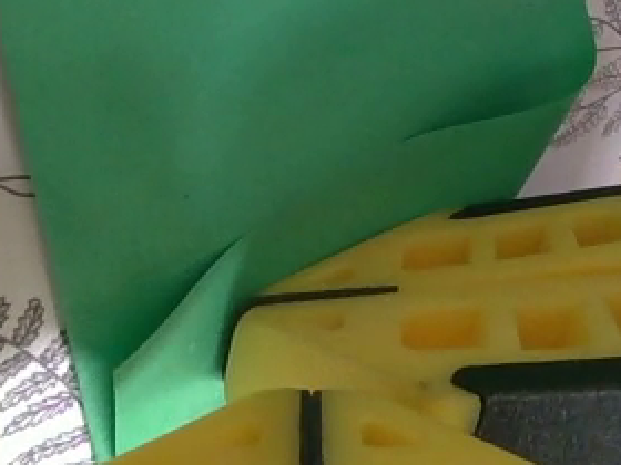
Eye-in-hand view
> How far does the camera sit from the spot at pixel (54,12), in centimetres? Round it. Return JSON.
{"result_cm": 8}
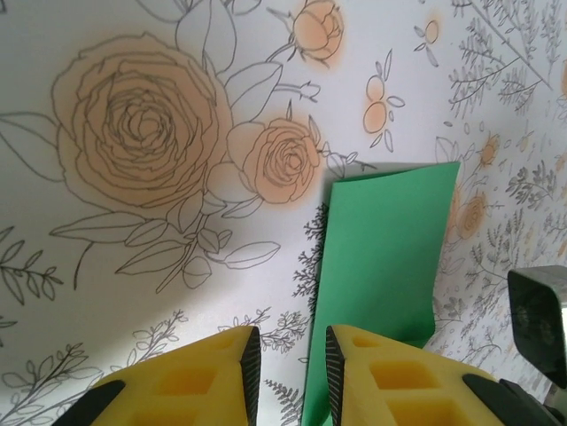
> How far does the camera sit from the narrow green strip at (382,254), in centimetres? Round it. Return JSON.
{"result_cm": 15}
